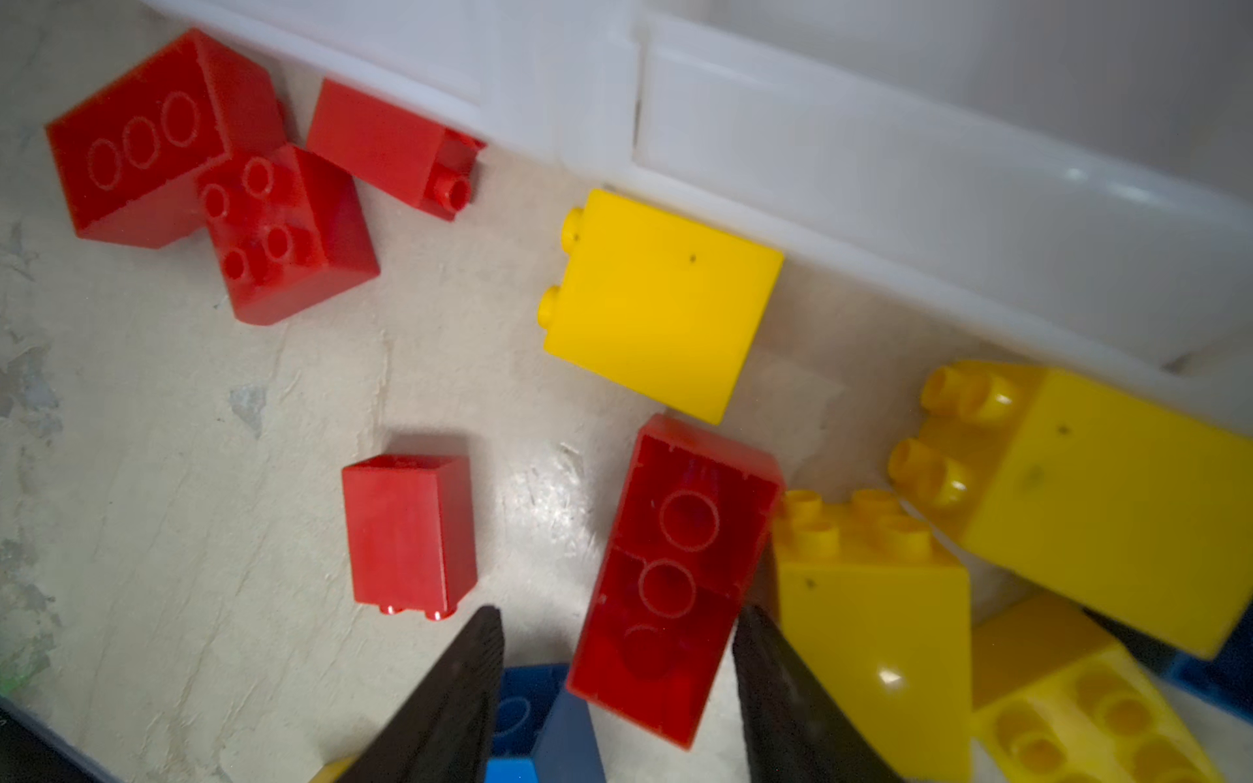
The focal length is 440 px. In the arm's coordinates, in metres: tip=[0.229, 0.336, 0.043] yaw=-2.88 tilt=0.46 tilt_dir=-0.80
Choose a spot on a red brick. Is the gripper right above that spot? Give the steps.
Red brick: pixel (677, 542)
Spot straight below the gripper: (631, 614)
Error right in the image ≈ 0.011 m
Error up in the image ≈ 0.019 m
Image right, in the arm's axes = (cos(yaw), sin(yaw)) = (cos(-2.88), sin(-2.88)) = (-0.966, -0.259)
Image up, in the arm's axes = (-sin(yaw), cos(yaw)) = (0.259, -0.966)
Move = error right · image right + error up · image up = 0.011 · (-0.966, -0.259) + 0.019 · (0.259, -0.966) = (-0.006, -0.021) m
Goal = tip + move = (0.229, 0.336) + (-0.006, -0.021) = (0.223, 0.315) m
Distance to move = √((-0.006)² + (-0.021)²) = 0.022 m
Lined up (within 0.02 m)? 0.022 ≥ 0.02, so no
